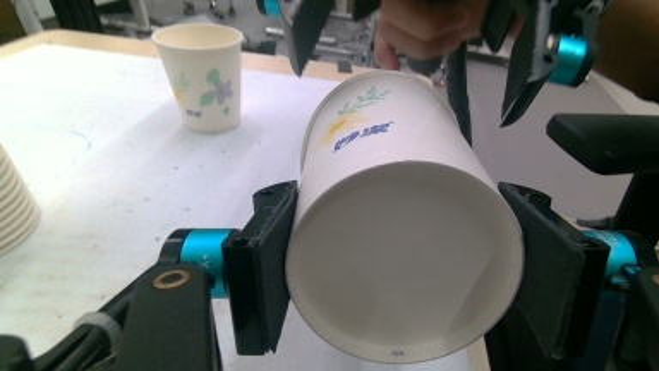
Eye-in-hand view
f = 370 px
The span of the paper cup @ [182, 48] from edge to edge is 57 millimetres.
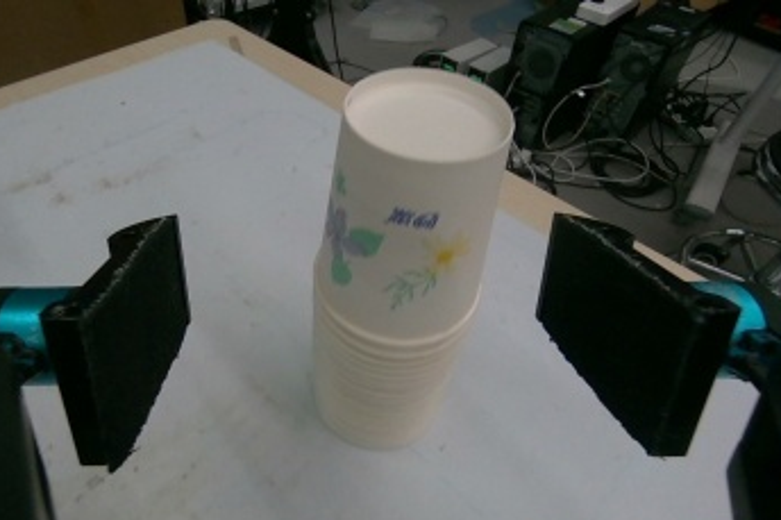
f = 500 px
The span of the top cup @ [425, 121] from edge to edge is 54 millimetres.
